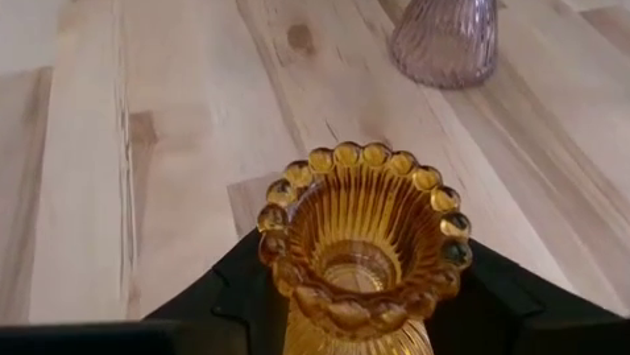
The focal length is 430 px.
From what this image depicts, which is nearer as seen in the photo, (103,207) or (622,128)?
(103,207)

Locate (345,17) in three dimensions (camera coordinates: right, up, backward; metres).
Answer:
(0.022, 0.112, -0.294)

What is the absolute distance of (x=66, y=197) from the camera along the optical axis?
0.680 feet

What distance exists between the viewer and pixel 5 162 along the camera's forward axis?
0.219m

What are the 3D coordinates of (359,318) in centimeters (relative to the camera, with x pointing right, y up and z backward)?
(0.7, -2.2, -6.8)

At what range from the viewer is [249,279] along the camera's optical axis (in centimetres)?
7.1

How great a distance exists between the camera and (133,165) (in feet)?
0.717

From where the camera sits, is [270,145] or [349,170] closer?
[349,170]

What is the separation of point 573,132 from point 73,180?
0.874 ft

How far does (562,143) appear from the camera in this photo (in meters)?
0.229

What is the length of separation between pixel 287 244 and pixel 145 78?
0.216 m

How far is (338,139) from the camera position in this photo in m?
0.229

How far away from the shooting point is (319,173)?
8.6 centimetres

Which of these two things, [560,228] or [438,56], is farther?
[438,56]

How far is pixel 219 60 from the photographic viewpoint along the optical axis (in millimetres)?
267

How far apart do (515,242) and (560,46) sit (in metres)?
0.159

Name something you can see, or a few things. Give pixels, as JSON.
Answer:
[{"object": "ribbed amber-orange glass candle holder", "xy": [357, 247]}]
